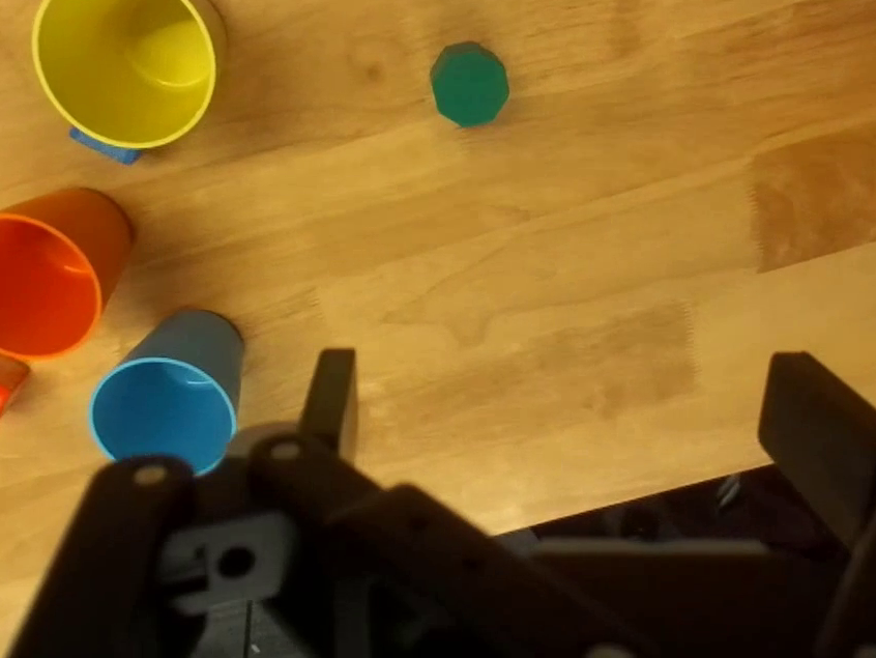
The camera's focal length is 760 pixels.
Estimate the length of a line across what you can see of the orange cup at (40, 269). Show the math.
True size ≈ 7.7 cm
Edges: (17, 204), (70, 349)
Size in the image = sqrt((70 - 17)^2 + (349 - 204)^2) = 154 px
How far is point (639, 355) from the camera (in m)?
0.491
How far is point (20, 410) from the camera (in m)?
0.497
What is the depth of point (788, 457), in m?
0.151
